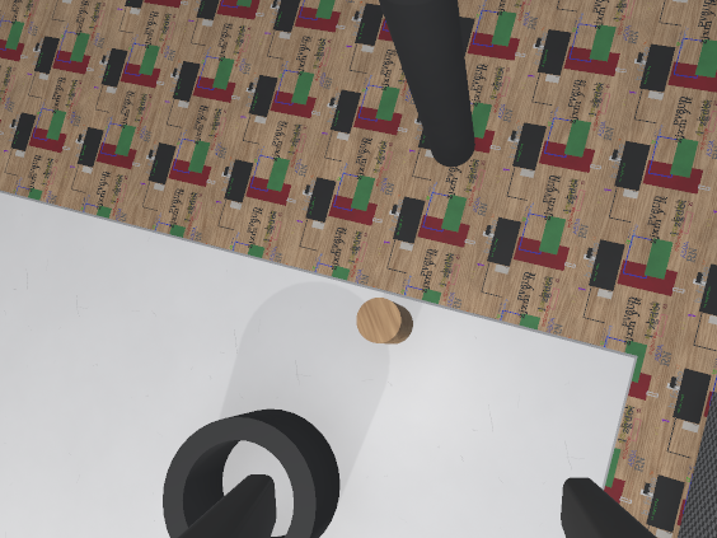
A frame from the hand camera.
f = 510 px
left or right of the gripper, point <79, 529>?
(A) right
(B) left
B
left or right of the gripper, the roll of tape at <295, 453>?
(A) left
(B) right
A
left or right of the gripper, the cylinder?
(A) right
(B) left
B
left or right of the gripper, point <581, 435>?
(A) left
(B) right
B
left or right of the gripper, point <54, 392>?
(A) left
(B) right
A
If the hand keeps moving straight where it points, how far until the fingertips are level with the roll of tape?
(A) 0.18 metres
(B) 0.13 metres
A
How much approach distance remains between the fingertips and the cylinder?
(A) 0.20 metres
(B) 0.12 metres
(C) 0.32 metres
A
